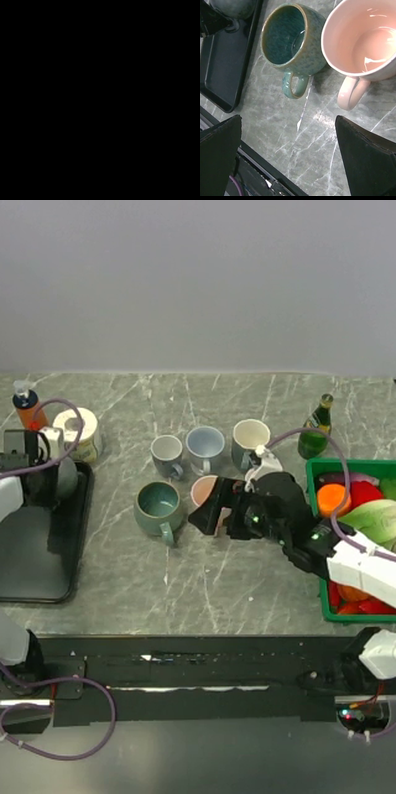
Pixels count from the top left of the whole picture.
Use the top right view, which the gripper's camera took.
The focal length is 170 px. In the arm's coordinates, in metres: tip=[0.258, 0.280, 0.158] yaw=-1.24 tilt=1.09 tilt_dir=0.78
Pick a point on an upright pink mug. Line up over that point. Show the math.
Upright pink mug: at (367, 36)
Where the gripper would land: (350, 113)
Offset right in the picture ≈ 0.031 m
Offset up in the picture ≈ 0.114 m
Picture right, in the arm's axes = (cos(yaw), sin(yaw)) = (cos(-1.24), sin(-1.24)) = (0.325, -0.946)
Picture up, in the arm's axes = (-sin(yaw), cos(yaw)) = (0.946, 0.325)
Move = offset right × picture right + offset up × picture up = 0.031 × (0.325, -0.946) + 0.114 × (0.946, 0.325) = (0.118, 0.008) m
Goal = tip + move = (0.258, 0.280) + (0.118, 0.008) = (0.376, 0.288) m
Distance to move = √(0.118² + 0.008²) = 0.118 m
Lined up before the move (within 0.02 m)? 0.118 ≥ 0.02, so no
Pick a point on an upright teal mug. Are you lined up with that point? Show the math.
Upright teal mug: at (284, 40)
Where the gripper would land: (350, 113)
Offset right in the picture ≈ -0.103 m
Offset up in the picture ≈ 0.132 m
Picture right, in the arm's axes = (cos(yaw), sin(yaw)) = (cos(-1.24), sin(-1.24)) = (0.325, -0.946)
Picture up, in the arm's axes = (-sin(yaw), cos(yaw)) = (0.946, 0.325)
Move = offset right × picture right + offset up × picture up = -0.103 × (0.325, -0.946) + 0.132 × (0.946, 0.325) = (0.091, 0.140) m
Goal = tip + move = (0.258, 0.280) + (0.091, 0.140) = (0.349, 0.420) m
Distance to move = √(0.091² + 0.140²) = 0.167 m
Lined up (within 0.02 m)? 0.167 ≥ 0.02, so no
